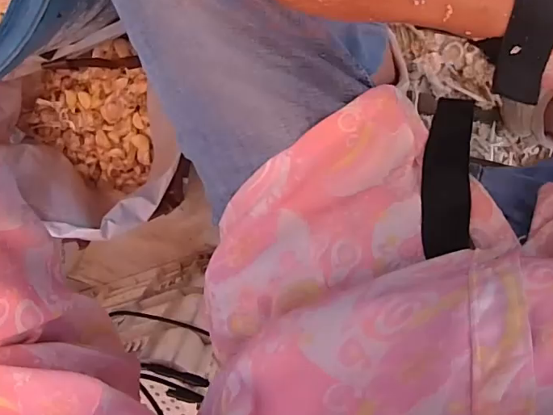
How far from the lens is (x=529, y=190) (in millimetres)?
326

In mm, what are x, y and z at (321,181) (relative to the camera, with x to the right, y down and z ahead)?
(30, -17, 331)

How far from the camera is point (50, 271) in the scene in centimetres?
28.8

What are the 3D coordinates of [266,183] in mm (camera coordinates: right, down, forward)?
(-7, -16, 339)

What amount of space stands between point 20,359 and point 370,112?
0.269 m

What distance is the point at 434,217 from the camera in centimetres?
29.6

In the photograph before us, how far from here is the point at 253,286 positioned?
32.4cm

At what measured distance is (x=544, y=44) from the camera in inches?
6.63

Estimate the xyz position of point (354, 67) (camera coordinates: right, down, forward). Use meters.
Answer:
(0.057, -0.099, 0.342)

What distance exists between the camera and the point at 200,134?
0.343 metres

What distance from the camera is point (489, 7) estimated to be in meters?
0.165

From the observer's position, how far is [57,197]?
1.922ft

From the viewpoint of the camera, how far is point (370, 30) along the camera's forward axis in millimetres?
466
